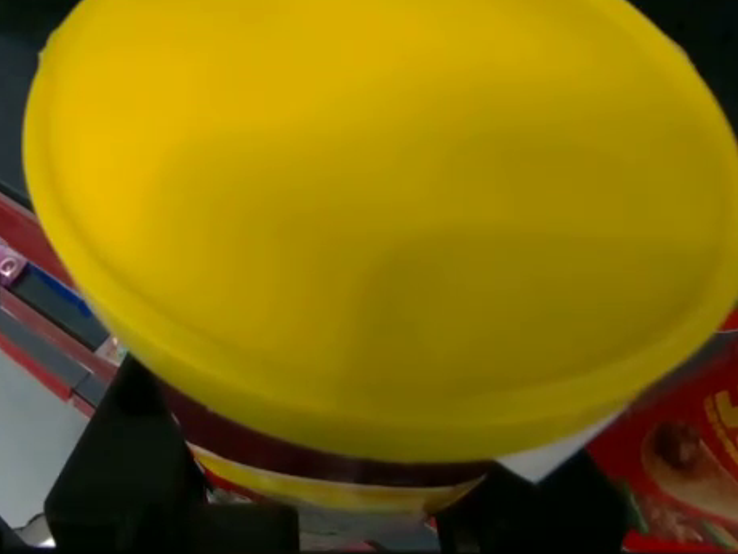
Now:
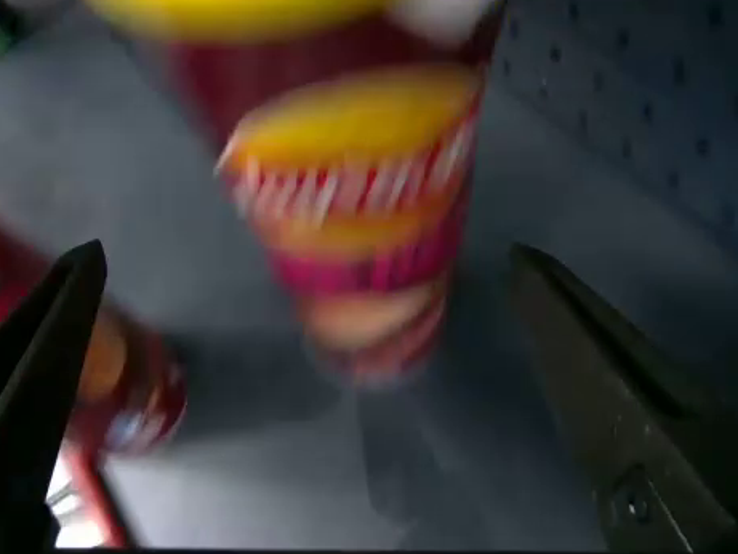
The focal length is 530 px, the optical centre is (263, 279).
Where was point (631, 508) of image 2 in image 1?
on the gripper
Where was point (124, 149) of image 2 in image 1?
[19, 83]
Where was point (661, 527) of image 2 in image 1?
on the gripper
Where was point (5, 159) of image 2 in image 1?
out of view
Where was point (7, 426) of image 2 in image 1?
on the gripper
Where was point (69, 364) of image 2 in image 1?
on the gripper
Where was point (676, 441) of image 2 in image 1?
on the gripper
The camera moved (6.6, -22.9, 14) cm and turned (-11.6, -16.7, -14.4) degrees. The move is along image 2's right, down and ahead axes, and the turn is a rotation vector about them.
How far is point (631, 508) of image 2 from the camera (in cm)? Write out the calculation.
Same point in image 1: it moves with the camera, so can't triangulate
Depth ~ 7.9 cm
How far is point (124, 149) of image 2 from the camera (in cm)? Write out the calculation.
Same point in image 1: (19, 83)
Lens distortion: small
Without the rotation = (19, 83) rotated by (11.6, 16.7, 14.4) degrees = (241, -69)
Parallax in y = -69 - 149 = -218 px
Pixels from centre = -69 - 279 = -348 px
Depth = (focal length * move down - pixels from centre * move ahead) / parallax = (530 * (-22.9) - (-348) * 14) / (-218) = (-12137 - (-4872)) / (-218) = -7265 / (-218) = 33.3 cm
